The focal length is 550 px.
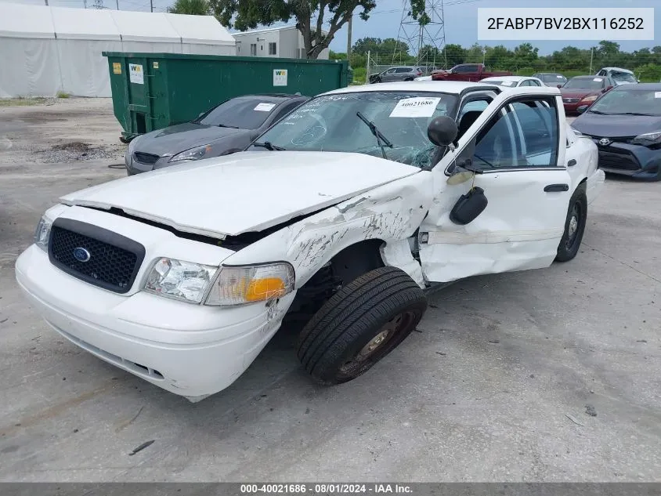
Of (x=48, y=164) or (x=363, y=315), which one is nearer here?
(x=363, y=315)

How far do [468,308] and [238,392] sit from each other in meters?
1.97

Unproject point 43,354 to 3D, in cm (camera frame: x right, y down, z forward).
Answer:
(-175, 65, 335)

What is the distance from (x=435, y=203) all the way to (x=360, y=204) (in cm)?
73

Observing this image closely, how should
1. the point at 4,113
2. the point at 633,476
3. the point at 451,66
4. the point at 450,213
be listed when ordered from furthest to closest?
the point at 451,66 > the point at 4,113 > the point at 450,213 > the point at 633,476

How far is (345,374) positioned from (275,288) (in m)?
0.77

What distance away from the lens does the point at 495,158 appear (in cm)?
388

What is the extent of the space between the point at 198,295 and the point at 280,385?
3.31ft

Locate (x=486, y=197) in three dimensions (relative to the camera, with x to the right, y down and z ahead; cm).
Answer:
(104, -33, 365)

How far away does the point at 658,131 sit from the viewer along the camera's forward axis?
29.4 feet

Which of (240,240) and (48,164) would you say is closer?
(240,240)

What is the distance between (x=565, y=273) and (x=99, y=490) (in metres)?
4.17

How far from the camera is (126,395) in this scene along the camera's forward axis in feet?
9.72

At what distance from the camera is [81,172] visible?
8990 millimetres

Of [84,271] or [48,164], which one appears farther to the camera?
[48,164]

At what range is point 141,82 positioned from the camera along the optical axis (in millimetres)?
10099

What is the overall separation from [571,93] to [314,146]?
54.9 feet

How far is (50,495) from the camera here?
7.48ft

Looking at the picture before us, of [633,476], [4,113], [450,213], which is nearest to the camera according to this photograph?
[633,476]

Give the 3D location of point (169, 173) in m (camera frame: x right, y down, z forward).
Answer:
(-0.96, -0.45, 3.29)

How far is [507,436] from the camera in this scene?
2700 mm

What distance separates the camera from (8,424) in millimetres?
2706

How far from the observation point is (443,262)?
3.50 metres
